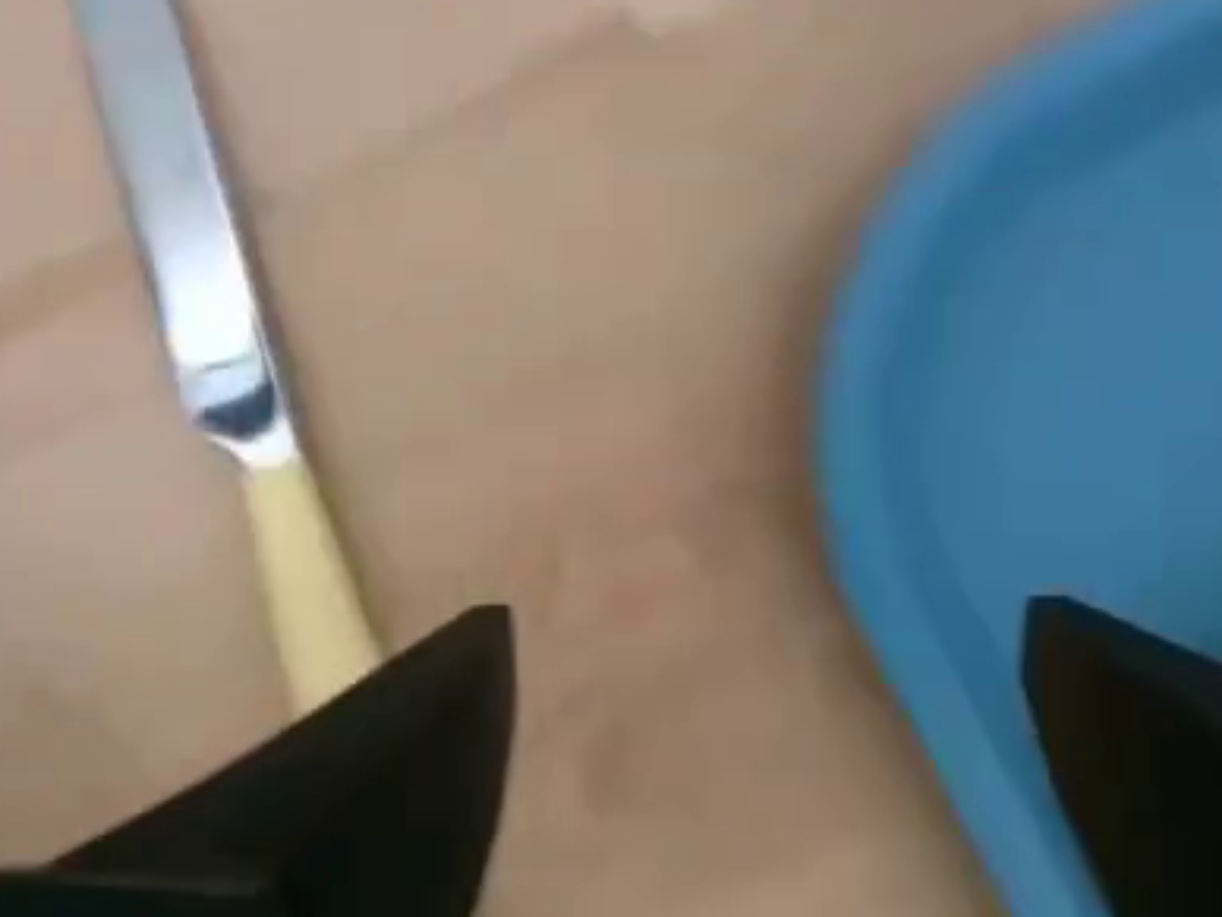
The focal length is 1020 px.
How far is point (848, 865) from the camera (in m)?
0.20
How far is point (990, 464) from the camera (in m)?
0.19
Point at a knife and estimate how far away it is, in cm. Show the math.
Location: (190, 288)
Opposite edges: (156, 303), (253, 274)
Apparent size = √((253 − 156)² + (303 − 274)²) = 101 px
True size ≈ 1.7 cm
Distance from the camera = focal length × true size ÷ apparent size = 1020 × 1.7 ÷ 101 = 17.2 cm
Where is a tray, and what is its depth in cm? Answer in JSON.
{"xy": [1132, 288], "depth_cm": 18.6}
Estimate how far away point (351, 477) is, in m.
0.18
